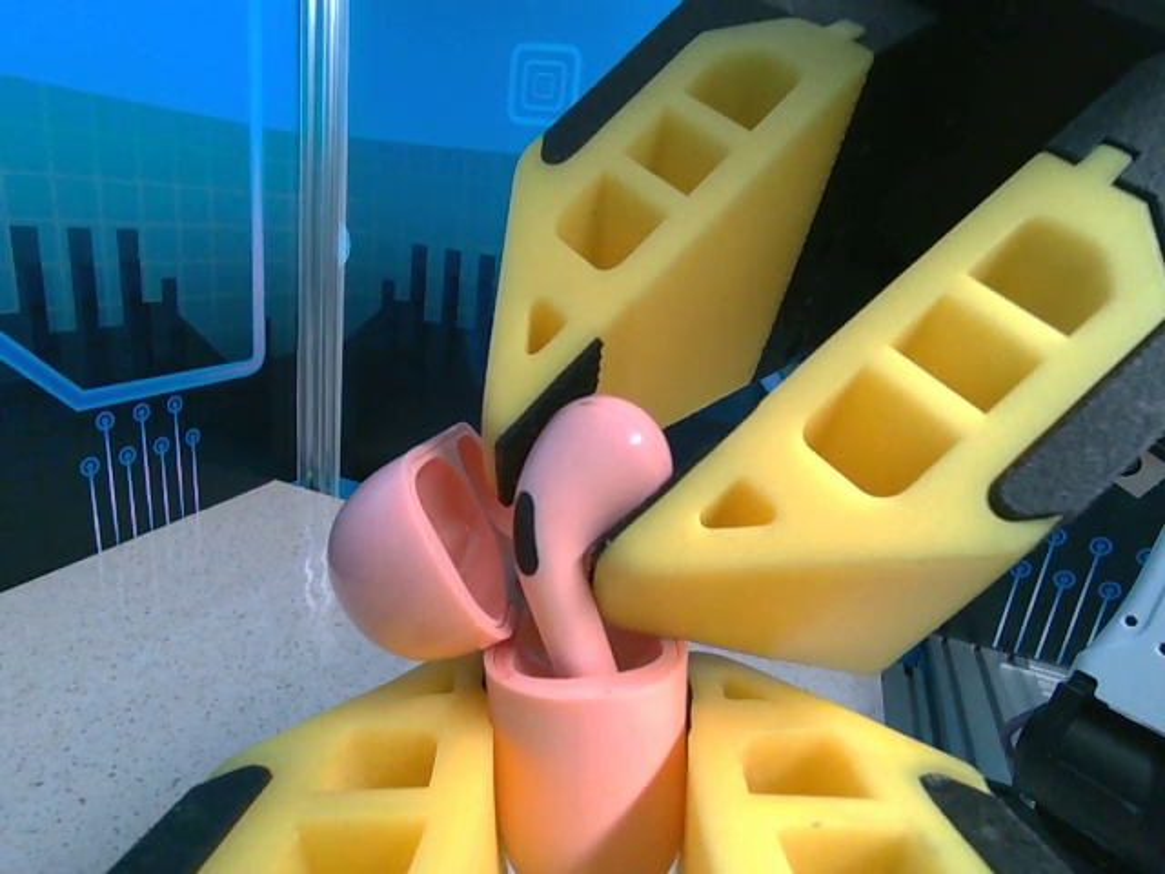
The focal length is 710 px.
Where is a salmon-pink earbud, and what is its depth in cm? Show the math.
Position in the image: (579, 528)
Edges: (546, 651), (616, 396)
Size in the image = √((616 − 546)² + (651 − 396)²) = 264 px
Actual size ≈ 2.6 cm
Distance from the camera = focal length × actual size ÷ size in the image = 710 × 2.6 ÷ 264 = 7.0 cm
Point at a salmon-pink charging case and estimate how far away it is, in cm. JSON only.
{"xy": [587, 754], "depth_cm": 6.6}
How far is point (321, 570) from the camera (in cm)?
67.7
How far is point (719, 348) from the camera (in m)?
0.102
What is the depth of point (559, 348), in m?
0.075
